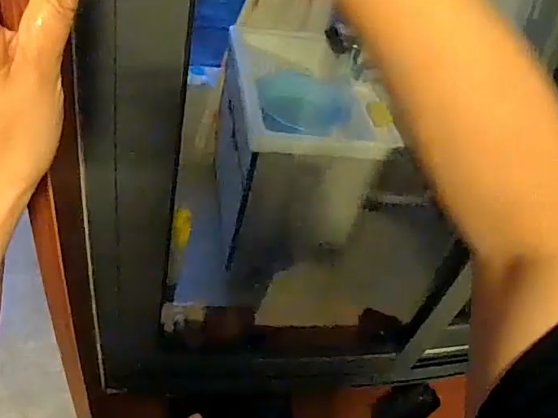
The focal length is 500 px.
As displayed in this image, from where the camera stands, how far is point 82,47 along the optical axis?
29.3 centimetres

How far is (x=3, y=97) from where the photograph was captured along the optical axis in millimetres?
175

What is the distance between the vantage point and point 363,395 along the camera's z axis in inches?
26.09

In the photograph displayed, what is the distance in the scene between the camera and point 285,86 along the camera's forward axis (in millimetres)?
1700

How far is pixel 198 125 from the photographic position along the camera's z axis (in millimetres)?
2192

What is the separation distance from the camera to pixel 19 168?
0.653ft
